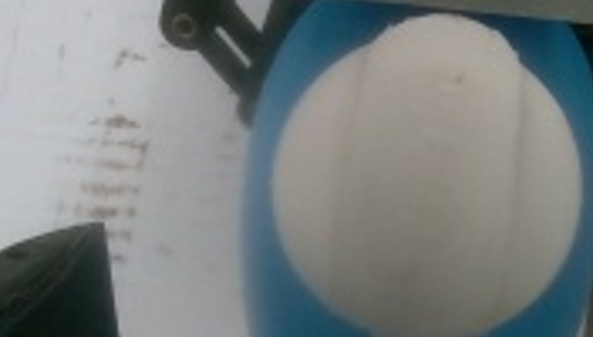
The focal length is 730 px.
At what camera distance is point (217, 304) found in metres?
0.356

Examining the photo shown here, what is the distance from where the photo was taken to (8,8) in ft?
1.275

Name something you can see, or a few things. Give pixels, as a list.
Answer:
- white cap [426,183]

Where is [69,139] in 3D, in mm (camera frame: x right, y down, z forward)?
(-111, -14, 376)

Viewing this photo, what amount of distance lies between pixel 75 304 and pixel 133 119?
292 mm

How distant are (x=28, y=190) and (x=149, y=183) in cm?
6.1

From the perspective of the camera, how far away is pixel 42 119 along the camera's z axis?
37.9 centimetres

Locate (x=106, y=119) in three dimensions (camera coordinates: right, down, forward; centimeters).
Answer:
(-9.3, -2.4, 37.5)

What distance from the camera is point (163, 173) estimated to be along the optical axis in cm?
36.7

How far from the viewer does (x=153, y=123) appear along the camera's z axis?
0.371m

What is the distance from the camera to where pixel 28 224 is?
1.222 ft

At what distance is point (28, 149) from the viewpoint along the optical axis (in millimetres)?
378

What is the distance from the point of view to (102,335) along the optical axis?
0.096 meters
